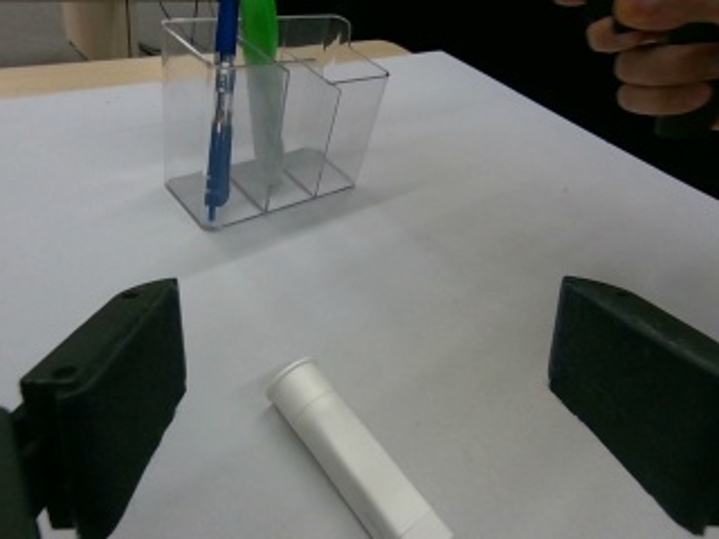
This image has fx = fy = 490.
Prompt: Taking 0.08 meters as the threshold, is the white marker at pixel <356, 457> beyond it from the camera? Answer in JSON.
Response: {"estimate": true}

